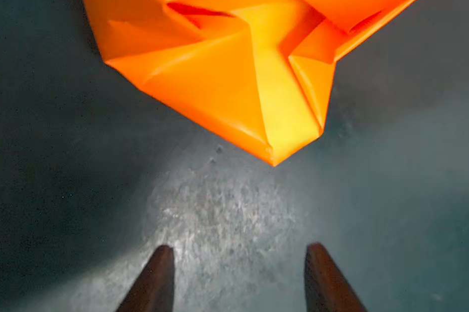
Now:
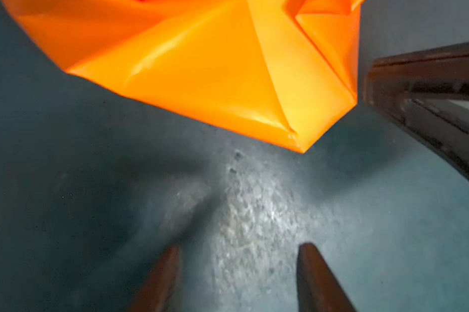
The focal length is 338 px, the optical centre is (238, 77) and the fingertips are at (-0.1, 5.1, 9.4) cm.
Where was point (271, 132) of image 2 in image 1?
[252, 144]
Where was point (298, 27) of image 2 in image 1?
[287, 65]
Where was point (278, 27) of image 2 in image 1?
[271, 61]
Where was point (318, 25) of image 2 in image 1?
[305, 67]
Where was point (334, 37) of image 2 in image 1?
[315, 79]
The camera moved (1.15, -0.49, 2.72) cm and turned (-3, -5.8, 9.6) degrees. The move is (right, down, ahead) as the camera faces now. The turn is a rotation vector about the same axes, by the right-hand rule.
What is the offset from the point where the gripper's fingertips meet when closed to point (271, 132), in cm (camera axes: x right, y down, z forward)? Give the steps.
Match in image 1: (252, 144)
Lens distortion: small
Corrected for the turn = (252, 144) rotated by (3, 5.8, -9.6) degrees = (296, 120)
Shift in x = 296 - 271 = 25 px
Pixels from centre = 296 - 238 = 58 px
Depth = (focal length * move right - pixels from centre * move ahead) / shift = (338 * 1.15 - 58 * 2.72) / 25 = (388.7 - 157.76) / 25 = 230.94 / 25 = 9.2 cm
Right of the camera = (x - centre x) * depth / focal length = (271 - 238) * 9.2 / 338 = 0.9 cm
Down from the camera = (y - centre y) * depth / focal length = (132 - 77) * 9.2 / 338 = 1.5 cm
Offset = (right, down, depth) - fingertips = (0.9, 1.5, 9.2) - (-0.1, 5.1, 9.4) = (1.0, -3.6, -0.2) cm
Between the fingers? no
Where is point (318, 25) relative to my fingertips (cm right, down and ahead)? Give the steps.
Match in image 1: (305, 67)
Lens distortion: small, but non-square pixels can throw off triangulation
Depth by eye: about 12.5 cm
Right of the camera = (x - centre x) * depth / focal length = (318 - 238) * 12.5 / 338 = 3.0 cm
Down from the camera = (y - centre y) * depth / focal length = (25 - 77) * 12.5 / 338 = -1.9 cm
Offset = (right, down, depth) - fingertips = (3.0, -1.9, 12.5) - (-0.1, 5.1, 9.4) = (3.1, -7.0, 3.1) cm
Between the fingers? no
